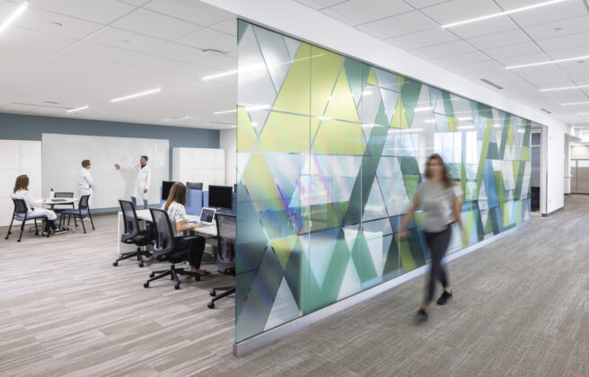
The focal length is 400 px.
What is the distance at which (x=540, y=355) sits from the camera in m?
2.86

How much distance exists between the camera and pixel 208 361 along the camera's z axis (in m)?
2.78

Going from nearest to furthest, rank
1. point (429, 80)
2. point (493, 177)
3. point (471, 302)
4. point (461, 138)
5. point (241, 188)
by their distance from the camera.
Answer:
1. point (241, 188)
2. point (471, 302)
3. point (429, 80)
4. point (461, 138)
5. point (493, 177)

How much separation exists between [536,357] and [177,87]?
5617 millimetres

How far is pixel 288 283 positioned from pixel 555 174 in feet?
37.0

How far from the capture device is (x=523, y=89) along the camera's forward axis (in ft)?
22.2

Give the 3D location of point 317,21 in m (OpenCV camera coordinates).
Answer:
(0.20, -1.45, 3.45)

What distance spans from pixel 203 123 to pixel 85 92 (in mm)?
4827

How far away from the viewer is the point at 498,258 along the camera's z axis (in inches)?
233

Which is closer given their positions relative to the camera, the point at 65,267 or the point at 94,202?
the point at 65,267

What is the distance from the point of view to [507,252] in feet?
20.6

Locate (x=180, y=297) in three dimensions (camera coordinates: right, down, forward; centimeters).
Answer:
(-119, 114, 412)

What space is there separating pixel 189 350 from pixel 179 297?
126 cm

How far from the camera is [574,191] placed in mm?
18688

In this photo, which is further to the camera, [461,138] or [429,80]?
[461,138]

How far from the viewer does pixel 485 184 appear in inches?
271

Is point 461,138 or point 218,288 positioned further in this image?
point 461,138

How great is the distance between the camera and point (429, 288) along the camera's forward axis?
348 centimetres

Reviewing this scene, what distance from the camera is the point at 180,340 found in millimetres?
3105

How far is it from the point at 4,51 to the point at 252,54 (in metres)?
3.13

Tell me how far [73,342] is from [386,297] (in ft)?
9.47

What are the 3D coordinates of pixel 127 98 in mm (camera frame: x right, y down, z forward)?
(-3007, -1621, 7113)

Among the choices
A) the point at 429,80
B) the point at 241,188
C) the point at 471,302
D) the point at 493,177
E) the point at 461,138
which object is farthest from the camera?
the point at 493,177
